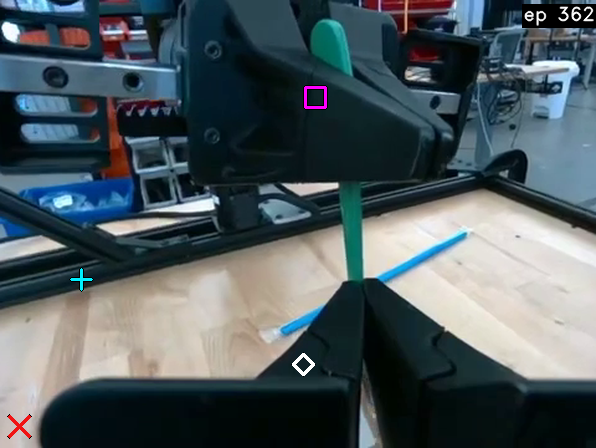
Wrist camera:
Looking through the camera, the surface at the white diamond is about 6.1 centimetres away.
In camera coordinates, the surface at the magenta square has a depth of 10.2 centimetres.
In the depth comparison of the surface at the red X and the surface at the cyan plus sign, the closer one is the surface at the red X.
